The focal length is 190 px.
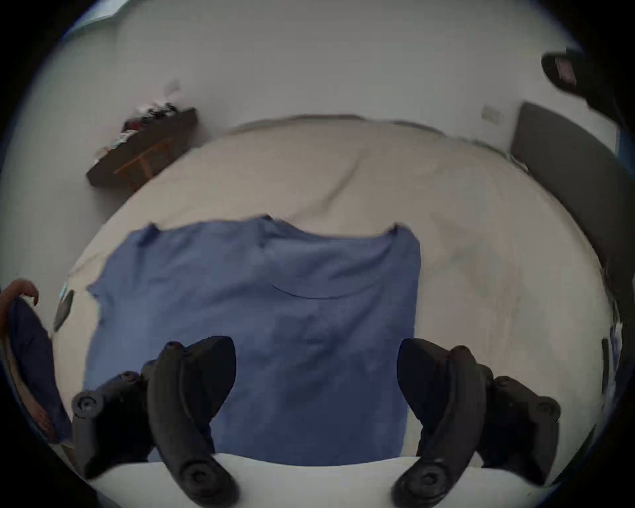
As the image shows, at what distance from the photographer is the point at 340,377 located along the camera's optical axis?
11.3cm

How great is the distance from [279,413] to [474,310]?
0.184 meters

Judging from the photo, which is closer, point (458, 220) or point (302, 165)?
point (458, 220)

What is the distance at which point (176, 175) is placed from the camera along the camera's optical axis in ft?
1.292

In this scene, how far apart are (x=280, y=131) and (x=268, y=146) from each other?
0.176 m

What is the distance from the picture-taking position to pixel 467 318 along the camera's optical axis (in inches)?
5.02

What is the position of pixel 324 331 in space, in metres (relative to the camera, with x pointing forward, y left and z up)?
(0.134, -0.005, -0.058)

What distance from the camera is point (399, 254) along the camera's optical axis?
0.580ft

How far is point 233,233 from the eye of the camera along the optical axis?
211 millimetres

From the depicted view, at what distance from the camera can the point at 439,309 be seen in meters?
0.137

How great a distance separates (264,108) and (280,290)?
120.3 centimetres

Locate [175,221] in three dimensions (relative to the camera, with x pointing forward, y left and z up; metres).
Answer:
(0.243, 0.227, 0.054)

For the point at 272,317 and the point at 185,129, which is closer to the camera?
the point at 272,317

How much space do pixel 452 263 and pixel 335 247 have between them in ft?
0.420

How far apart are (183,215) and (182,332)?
0.665 ft

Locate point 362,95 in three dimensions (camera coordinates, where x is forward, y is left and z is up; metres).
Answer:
(0.754, -0.241, 0.860)

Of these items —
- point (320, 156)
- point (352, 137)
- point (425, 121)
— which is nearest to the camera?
point (320, 156)

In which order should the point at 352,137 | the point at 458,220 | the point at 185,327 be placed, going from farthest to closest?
the point at 352,137 → the point at 458,220 → the point at 185,327

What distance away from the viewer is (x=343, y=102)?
81.0cm

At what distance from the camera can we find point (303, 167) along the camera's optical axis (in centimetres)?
32.0

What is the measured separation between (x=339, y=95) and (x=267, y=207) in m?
0.987

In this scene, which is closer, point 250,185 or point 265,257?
point 265,257

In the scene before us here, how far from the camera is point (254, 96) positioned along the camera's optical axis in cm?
81.8
